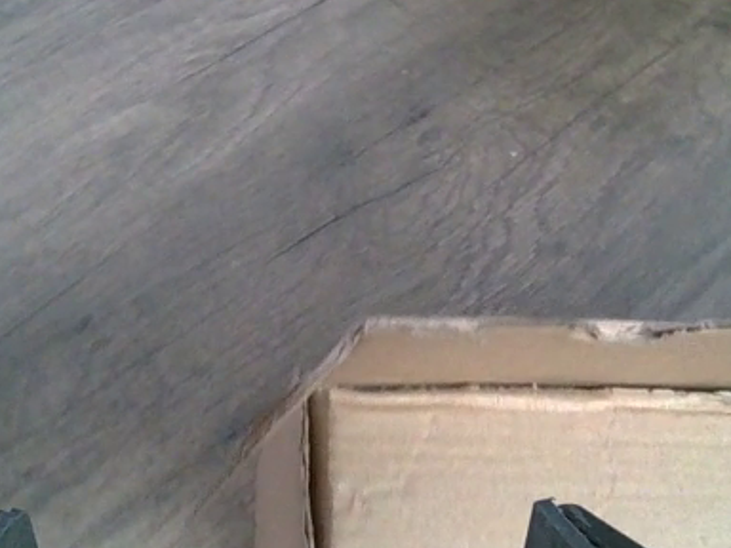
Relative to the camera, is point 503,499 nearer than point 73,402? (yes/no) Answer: Yes
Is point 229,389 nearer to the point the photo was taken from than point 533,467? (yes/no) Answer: No
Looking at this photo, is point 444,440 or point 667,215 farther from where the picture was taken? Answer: Point 667,215
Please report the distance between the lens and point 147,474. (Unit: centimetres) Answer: 23.2 centimetres
